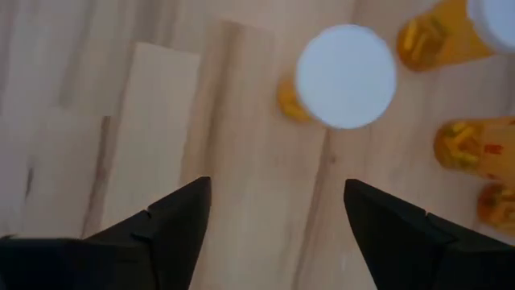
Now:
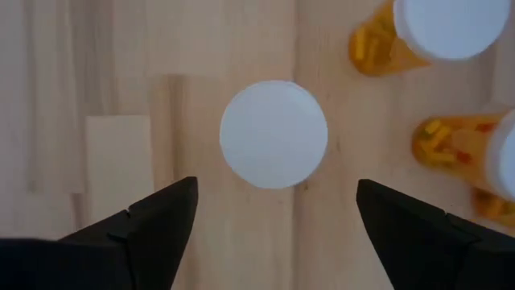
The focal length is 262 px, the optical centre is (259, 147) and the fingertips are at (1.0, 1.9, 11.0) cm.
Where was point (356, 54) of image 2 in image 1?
[404, 44]
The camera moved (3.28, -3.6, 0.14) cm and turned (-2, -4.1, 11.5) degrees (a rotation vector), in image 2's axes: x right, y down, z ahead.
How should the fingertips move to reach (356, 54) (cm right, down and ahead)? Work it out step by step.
In image 1: (404, 44)
Lens distortion: small
Corrected for the turn = (404, 44) rotated by (2, 4.1, -11.5) degrees = (406, -2)
Disparity in y = -2 - 54 = -56 px
Pixels from centre = -2 - 147 = -149 px
Depth = (focal length * move down - pixels from centre * move ahead) / disparity = (262 * (-3.6) - (-149) * 0.14) / (-56) = (-943.2 - (-20.86)) / (-56) = -922.34 / (-56) = 16.5 cm
Right of the camera = (x - centre x) * depth / focal length = (356 - 259) * 16.5 / 262 = 6.1 cm
Down from the camera = (y - centre y) * depth / focal length = (54 - 147) * 16.5 / 262 = -5.9 cm
Offset = (right, down, depth) - fingertips = (6.1, -5.9, 16.5) - (1.0, 1.9, 11.0) = (5.1, -7.8, 5.5) cm
Between the fingers? no
